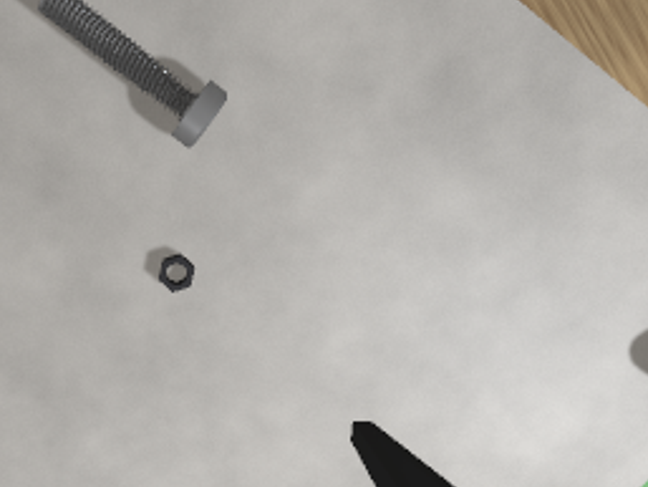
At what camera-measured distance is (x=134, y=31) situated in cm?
20.0

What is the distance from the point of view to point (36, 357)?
0.688 feet

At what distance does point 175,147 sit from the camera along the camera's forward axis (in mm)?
211

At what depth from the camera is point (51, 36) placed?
0.192m

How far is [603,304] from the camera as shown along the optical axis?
0.888 ft

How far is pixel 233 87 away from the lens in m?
0.213
